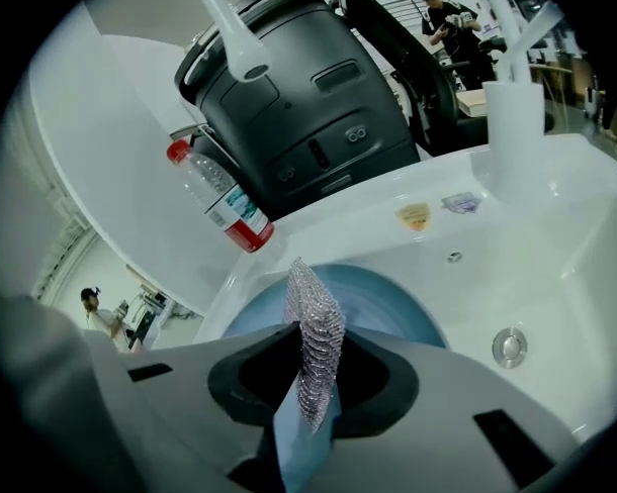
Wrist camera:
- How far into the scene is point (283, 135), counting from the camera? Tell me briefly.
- In camera coordinates, point (283, 135) has a depth of 372 mm.
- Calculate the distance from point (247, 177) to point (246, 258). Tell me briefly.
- From point (247, 177) to point (246, 258) it is 345 mm.
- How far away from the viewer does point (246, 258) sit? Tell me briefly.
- The camera sees point (246, 258) at a depth of 305 mm.
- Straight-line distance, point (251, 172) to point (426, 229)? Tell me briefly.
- A string stretched from point (251, 172) to point (426, 229) would measure 524 mm.
